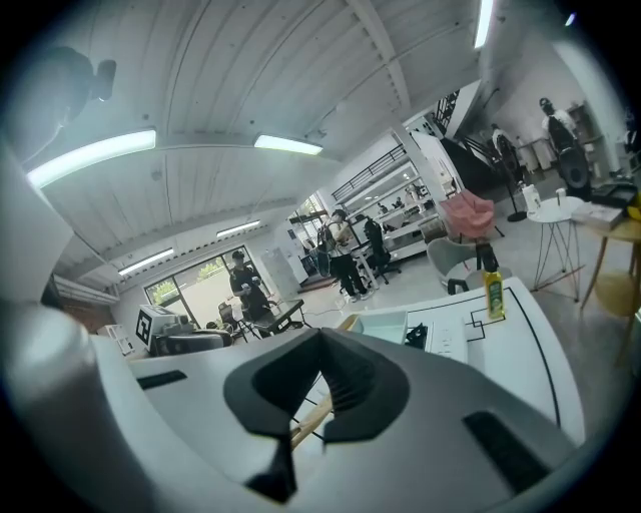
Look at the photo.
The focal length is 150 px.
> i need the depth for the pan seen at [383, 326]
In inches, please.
14.9
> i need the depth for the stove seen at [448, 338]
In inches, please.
9.9
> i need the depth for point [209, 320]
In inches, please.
142.2
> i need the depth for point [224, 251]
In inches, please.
165.9
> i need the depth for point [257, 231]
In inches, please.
189.2
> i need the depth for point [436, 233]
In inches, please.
86.3
